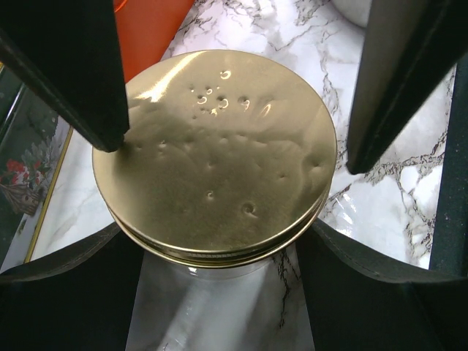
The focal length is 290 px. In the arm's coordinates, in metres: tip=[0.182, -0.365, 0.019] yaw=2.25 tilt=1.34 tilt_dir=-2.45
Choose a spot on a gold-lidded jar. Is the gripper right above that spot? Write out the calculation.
Gold-lidded jar: pixel (216, 179)
Going straight down, the gripper lands at: (223, 215)
Error right in the picture ≈ 0.002 m
Error up in the picture ≈ -0.012 m, after correcting for the viewing angle (in raw pixels, the point is above the landing spot)
Picture right, in the arm's axes = (cos(yaw), sin(yaw)) = (cos(2.25), sin(2.25)) = (-0.628, 0.778)
Picture up, in the arm's axes = (-sin(yaw), cos(yaw)) = (-0.778, -0.628)
Move = error right · picture right + error up · picture up = 0.002 · (-0.628, 0.778) + (-0.012) · (-0.778, -0.628) = (0.008, 0.009) m
Target = tip + move = (0.182, -0.365) + (0.008, 0.009) = (0.190, -0.356) m
Distance to move = √(0.008² + 0.009²) = 0.012 m
Lined up (within 0.02 m)? 0.012 < 0.02, so yes
